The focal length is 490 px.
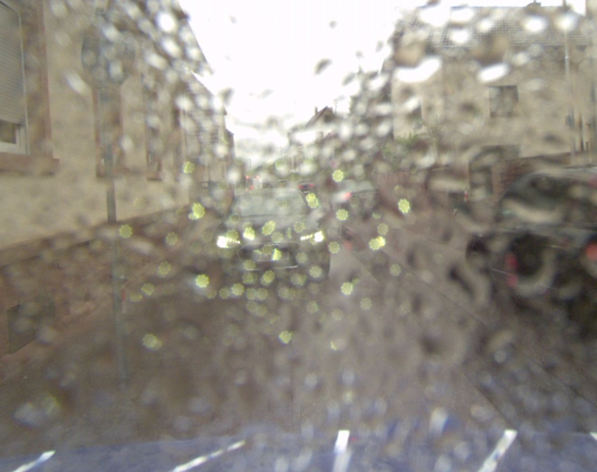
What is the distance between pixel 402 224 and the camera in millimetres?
15628

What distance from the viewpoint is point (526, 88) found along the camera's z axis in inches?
777

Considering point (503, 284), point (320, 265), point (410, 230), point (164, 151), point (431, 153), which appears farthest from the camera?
point (431, 153)

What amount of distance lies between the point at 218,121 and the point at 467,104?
1370cm

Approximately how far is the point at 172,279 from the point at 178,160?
5.44 m

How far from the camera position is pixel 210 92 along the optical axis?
92.9 ft

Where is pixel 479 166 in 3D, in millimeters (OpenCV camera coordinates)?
(7909, -2990, 20361)

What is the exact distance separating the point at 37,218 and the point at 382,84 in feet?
80.1

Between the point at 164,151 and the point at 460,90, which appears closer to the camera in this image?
the point at 164,151

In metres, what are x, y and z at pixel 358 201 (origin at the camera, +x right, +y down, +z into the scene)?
(2.28, -1.29, 17.69)

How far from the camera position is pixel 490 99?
19.7m

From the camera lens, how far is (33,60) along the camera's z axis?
5.37 meters

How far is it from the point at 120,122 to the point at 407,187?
15.5 m

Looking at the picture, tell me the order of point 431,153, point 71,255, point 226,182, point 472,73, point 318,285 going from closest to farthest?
point 71,255, point 318,285, point 472,73, point 431,153, point 226,182

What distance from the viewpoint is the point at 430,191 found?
63.1 ft

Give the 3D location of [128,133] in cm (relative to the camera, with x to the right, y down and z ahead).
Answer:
(-290, -182, 880)

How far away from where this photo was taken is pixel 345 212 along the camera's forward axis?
56.9 feet

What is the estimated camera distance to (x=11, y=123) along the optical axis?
5.27m

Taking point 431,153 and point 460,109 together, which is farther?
point 431,153

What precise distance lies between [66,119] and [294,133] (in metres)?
67.6

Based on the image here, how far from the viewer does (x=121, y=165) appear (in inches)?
325

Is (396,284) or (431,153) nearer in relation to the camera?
(396,284)

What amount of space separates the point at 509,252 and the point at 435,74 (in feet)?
57.4
